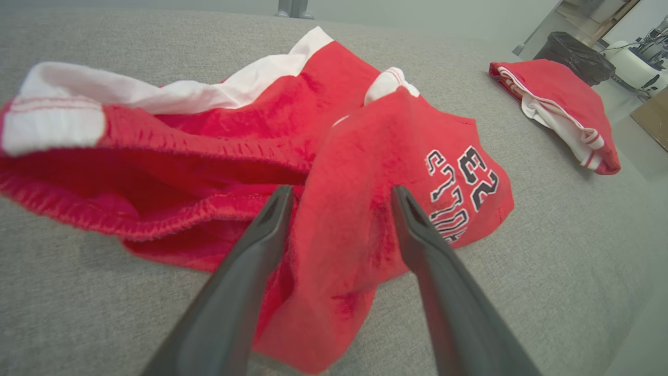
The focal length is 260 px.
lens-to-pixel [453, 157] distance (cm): 14
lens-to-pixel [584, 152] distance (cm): 29
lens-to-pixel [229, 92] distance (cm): 18
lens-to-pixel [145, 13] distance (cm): 25
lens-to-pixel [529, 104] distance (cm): 34
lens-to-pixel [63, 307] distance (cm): 11
